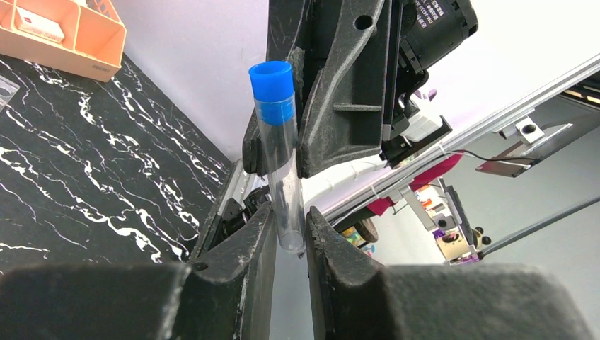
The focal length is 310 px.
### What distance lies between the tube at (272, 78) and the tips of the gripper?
3.1 inches

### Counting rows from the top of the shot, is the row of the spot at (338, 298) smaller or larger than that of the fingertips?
larger

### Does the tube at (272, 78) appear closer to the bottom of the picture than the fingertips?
no

